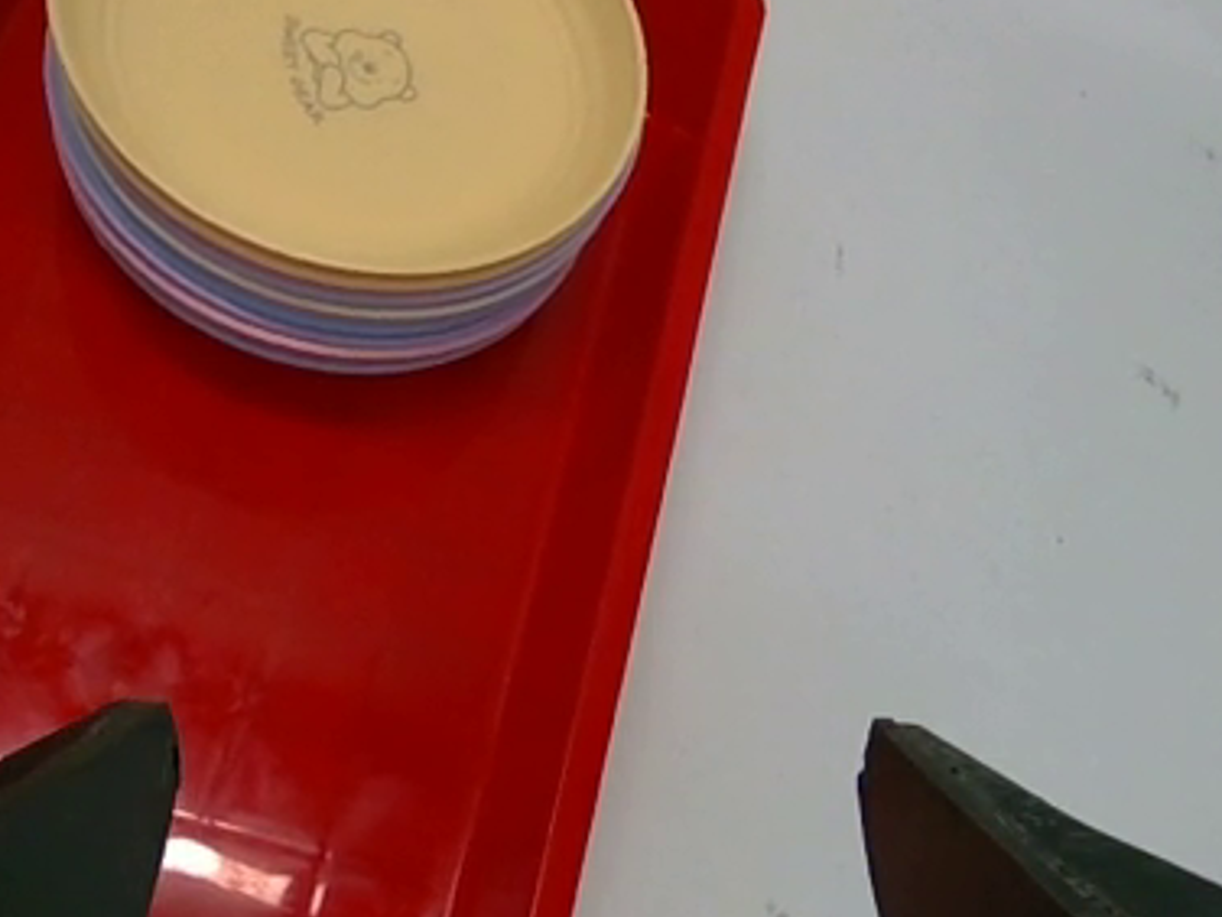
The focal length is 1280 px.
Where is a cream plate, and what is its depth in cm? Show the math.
Position in the image: (342, 30)
Opposite edges: (56, 40), (641, 40)
Apparent span = 641 - 56 = 585 px
Actual span ≈ 19.6 cm
Depth = focal length · actual span / apparent span = 1280 · 19.6 / 585 = 42.9 cm
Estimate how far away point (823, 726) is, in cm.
49.1
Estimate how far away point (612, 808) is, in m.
0.454
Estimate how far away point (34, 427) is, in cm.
43.5
